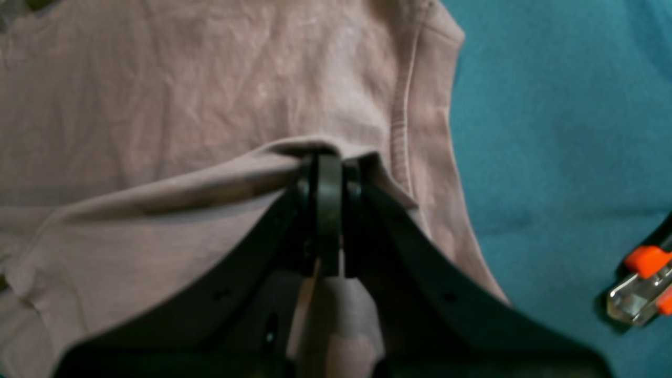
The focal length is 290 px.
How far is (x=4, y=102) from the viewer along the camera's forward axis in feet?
0.65

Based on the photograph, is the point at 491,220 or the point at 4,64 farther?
the point at 4,64

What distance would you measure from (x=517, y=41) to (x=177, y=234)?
0.669 ft

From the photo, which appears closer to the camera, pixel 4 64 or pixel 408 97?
pixel 408 97

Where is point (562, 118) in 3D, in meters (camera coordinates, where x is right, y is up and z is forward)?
(0.108, 0.034, 0.137)

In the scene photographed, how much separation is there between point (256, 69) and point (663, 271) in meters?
0.21

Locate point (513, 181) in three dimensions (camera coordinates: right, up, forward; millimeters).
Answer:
(83, 4, 135)

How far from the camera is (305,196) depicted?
9.4cm

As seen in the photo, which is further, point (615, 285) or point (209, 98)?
point (209, 98)

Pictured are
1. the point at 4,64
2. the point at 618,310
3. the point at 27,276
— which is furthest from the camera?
the point at 4,64

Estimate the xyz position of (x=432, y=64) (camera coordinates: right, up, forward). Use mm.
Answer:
(48, 63, 144)

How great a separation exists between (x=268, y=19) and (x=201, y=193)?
0.372 ft

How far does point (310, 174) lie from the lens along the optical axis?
0.339 feet

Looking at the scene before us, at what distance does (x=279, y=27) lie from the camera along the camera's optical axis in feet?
0.56

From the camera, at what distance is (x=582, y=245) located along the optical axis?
0.13 meters

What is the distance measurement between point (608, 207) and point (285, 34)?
187mm

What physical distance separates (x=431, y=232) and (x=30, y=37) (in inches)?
12.27

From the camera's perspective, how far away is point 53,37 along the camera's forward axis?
0.20 meters

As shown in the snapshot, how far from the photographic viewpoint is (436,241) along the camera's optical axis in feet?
0.43

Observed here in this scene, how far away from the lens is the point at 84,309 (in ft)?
0.50

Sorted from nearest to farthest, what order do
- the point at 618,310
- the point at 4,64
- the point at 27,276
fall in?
1. the point at 618,310
2. the point at 27,276
3. the point at 4,64

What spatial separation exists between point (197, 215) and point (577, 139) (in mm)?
189

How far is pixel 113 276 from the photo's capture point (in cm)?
15.3
